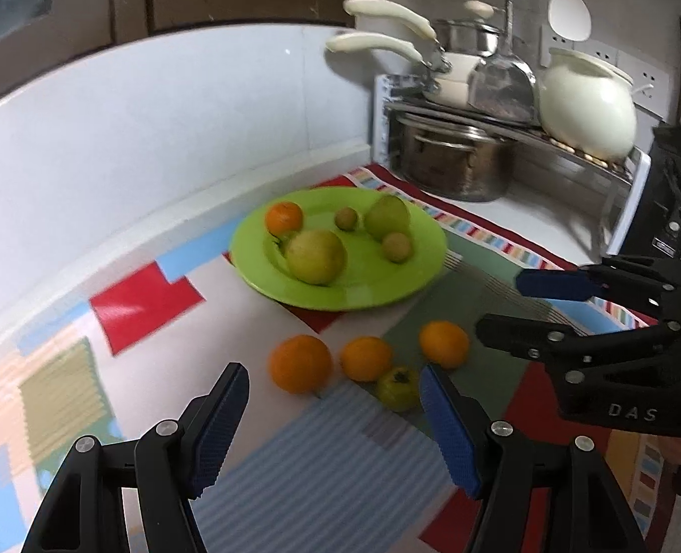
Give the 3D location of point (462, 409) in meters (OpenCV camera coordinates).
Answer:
(0.037, 0.040, 0.081)

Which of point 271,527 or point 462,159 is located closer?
point 271,527

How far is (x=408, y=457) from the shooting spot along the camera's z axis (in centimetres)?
15.9

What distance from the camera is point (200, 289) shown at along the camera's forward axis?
27.8cm

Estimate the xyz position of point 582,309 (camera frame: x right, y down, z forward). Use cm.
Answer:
(25.8, 3.2, 24.9)

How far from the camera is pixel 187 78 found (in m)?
0.24

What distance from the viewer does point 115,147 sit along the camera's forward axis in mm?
216

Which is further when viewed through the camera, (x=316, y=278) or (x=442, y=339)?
(x=316, y=278)

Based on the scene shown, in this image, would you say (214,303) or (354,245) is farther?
(354,245)

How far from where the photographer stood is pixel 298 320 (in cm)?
24.7

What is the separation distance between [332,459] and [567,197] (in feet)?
1.95

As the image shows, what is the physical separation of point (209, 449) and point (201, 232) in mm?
296

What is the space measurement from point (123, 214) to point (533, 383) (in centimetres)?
40.5

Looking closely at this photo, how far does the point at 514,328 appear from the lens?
128 mm

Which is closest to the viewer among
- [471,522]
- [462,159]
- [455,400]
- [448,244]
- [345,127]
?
[455,400]

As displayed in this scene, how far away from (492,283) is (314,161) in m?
0.29

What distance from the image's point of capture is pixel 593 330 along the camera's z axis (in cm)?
22.7

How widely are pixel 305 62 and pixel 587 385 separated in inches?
16.76

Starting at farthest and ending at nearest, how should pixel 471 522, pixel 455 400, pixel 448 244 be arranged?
pixel 448 244 > pixel 471 522 > pixel 455 400

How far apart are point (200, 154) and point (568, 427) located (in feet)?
1.40

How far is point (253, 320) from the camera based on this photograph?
248 mm

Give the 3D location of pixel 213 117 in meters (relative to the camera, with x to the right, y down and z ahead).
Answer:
(-0.137, -0.176, 0.284)

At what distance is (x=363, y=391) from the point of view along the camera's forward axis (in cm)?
19.7
